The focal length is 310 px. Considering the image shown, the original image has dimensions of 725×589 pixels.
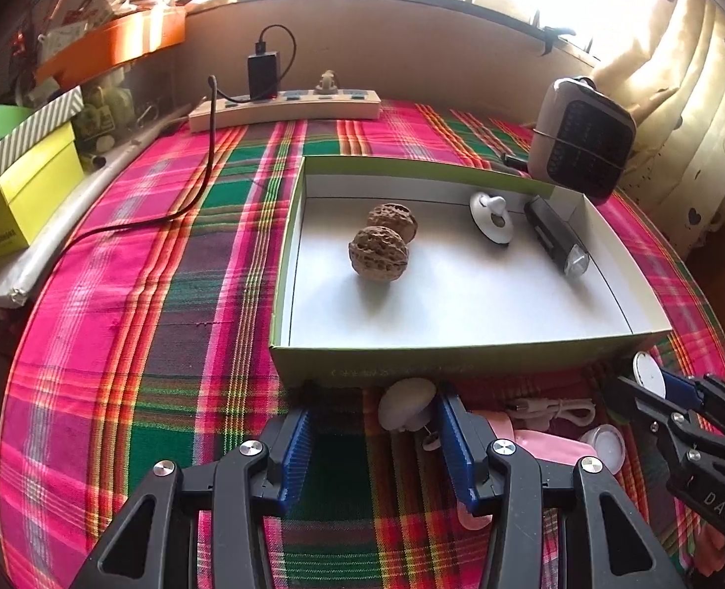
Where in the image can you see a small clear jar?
(605, 445)

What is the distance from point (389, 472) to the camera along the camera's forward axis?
0.106 m

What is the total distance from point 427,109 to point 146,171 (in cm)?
40.3

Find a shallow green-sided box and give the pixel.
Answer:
(475, 359)

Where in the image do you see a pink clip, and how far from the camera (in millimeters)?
[548, 443], 94 millimeters

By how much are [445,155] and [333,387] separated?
0.877 ft

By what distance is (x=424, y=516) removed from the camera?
9.5 centimetres

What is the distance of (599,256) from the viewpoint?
0.197 meters

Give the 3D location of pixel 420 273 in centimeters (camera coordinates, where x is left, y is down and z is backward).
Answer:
(-3.3, -1.2, -17.3)

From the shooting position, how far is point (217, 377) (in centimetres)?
12.6

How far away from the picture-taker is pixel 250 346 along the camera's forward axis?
0.451ft

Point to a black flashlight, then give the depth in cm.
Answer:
[556,236], 18.1 cm

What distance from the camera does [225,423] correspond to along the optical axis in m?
0.113

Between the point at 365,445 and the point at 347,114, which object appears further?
the point at 347,114

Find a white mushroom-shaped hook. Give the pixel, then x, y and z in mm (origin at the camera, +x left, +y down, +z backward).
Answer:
[405, 403], at (-16, 40, -108)

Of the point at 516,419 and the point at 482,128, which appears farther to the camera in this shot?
the point at 482,128

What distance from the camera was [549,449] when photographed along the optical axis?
0.093 meters

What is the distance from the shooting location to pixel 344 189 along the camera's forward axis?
0.685 feet

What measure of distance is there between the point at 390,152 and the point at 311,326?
209mm

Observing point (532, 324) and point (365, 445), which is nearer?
point (365, 445)

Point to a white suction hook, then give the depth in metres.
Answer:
[492,218], 0.187 metres

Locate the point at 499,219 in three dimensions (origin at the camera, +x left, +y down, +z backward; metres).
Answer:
(-0.092, -0.052, -0.189)

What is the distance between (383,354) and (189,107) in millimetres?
605
